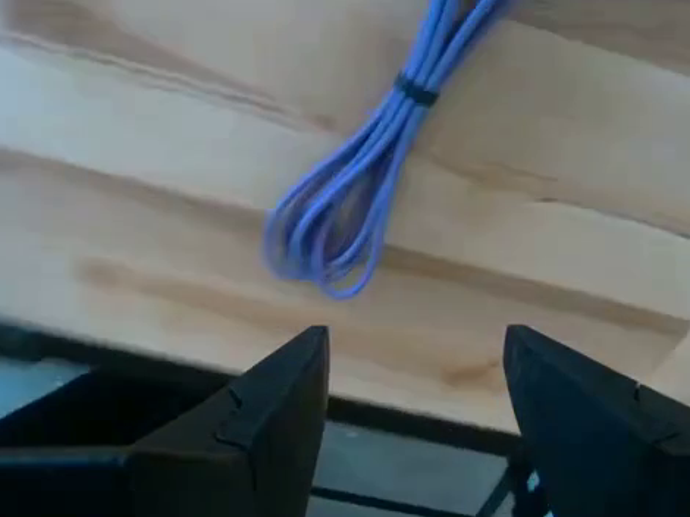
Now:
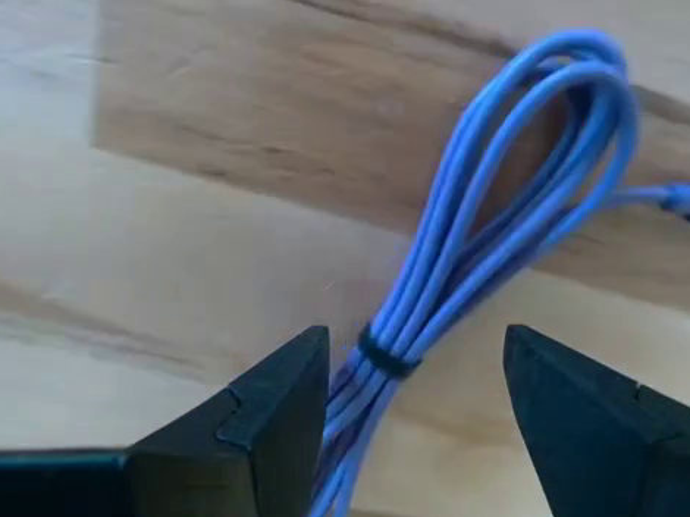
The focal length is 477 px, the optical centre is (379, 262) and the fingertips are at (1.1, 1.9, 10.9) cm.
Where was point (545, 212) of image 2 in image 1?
out of view
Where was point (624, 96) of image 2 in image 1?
out of view
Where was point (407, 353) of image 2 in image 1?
[429, 80]
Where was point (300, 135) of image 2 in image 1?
out of view
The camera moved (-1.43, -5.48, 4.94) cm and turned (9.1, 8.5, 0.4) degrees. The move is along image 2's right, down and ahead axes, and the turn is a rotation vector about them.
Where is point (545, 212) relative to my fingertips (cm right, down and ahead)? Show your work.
In image 1: out of view, so can't triangulate
Depth ≈ 10.2 cm
Right of the camera = (x − centre x) × depth ÷ focal length = (545 − 379) × 10.2 ÷ 477 = 3.5 cm
Down from the camera = (y − centre y) × depth ÷ focal length = (212 − 262) × 10.2 ÷ 477 = -1.1 cm
Offset = (right, down, depth) − fingertips = (3.5, -1.1, 10.2) − (1.1, 1.9, 10.9) = (2.4, -3.0, -0.7) cm
If I closed now, would that point be between the fingertips? no
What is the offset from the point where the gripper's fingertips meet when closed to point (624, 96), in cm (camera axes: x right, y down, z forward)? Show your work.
In image 1: out of view, so can't triangulate
Depth ≈ 9.3 cm
Right of the camera = (x − centre x) × depth ÷ focal length = (624 − 379) × 9.3 ÷ 477 = 4.8 cm
Down from the camera = (y − centre y) × depth ÷ focal length = (96 − 262) × 9.3 ÷ 477 = -3.2 cm
Offset = (right, down, depth) − fingertips = (4.8, -3.2, 9.3) − (1.1, 1.9, 10.9) = (3.7, -5.1, -1.6) cm
If I closed now, would that point be between the fingertips? no
